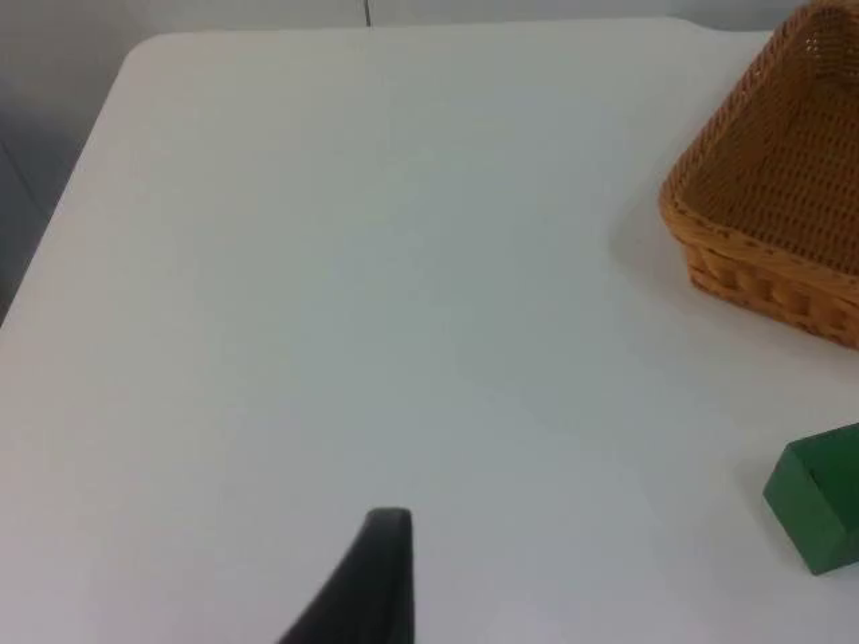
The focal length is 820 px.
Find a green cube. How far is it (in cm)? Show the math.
Location: (819, 495)
Edges: (810, 436), (810, 572)
Size in pixels = 572 − 436 = 136 px
Actual size ≈ 6.8 cm
Distance = focal length × actual size / size in pixels = 820 × 6.8 / 136 = 41.0 cm
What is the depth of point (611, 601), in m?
0.398
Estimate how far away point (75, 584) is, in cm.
41.6
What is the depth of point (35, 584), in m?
0.417
